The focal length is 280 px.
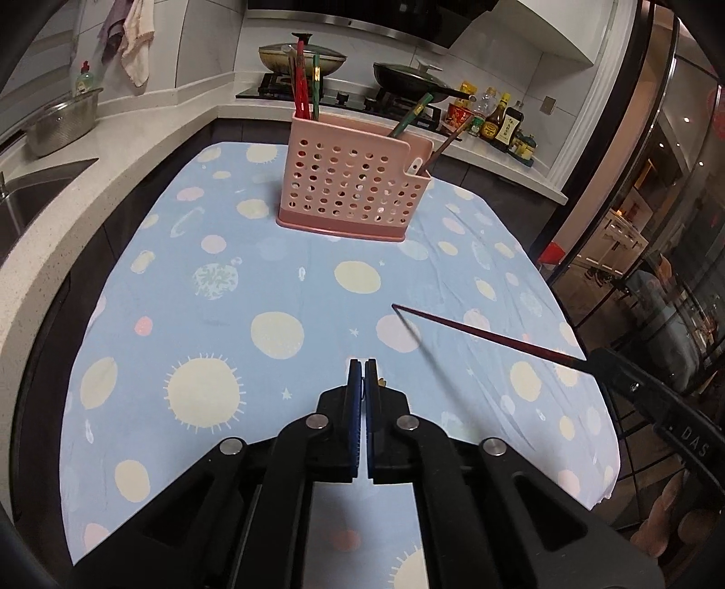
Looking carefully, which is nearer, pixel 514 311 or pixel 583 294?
pixel 514 311

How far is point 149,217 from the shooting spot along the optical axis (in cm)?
29.0

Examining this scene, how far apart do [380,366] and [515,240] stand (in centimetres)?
46.9

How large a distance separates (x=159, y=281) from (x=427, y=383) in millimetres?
291

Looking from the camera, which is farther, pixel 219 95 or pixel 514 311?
pixel 219 95

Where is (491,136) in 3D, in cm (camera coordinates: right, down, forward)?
(59.3, -72.9, 104.1)

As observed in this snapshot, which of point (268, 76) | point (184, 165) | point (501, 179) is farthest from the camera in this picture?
point (501, 179)

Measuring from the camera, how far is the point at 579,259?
2.446 metres

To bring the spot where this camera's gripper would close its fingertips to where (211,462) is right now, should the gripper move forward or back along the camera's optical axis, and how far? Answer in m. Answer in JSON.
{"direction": "back", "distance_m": 0.073}

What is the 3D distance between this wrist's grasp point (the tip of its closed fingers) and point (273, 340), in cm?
13.4

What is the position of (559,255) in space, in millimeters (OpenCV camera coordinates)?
(1149, -228, 1329)

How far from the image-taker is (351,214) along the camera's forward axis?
1.154 feet

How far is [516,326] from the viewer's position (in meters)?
0.346

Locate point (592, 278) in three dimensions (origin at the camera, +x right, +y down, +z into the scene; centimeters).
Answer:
(276.4, -18.5, 251.1)

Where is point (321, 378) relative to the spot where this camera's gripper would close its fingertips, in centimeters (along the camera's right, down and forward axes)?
(-3.5, 3.7, 9.7)

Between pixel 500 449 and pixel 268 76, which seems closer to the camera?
pixel 500 449

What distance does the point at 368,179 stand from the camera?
0.313m

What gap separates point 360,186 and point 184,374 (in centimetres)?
27.9

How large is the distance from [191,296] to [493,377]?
32.8 cm

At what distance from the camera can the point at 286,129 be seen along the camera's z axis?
654mm

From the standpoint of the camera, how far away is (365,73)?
97.2 cm

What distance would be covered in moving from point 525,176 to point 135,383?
44.81 inches

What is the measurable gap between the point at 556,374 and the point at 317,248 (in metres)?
0.364

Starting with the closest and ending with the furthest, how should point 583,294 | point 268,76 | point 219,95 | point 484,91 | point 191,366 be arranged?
1. point 191,366
2. point 219,95
3. point 268,76
4. point 484,91
5. point 583,294

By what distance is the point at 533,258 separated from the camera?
1.185m

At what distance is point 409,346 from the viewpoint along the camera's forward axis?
277 millimetres

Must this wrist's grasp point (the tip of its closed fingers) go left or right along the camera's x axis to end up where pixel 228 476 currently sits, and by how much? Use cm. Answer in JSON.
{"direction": "left", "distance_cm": 3.4}
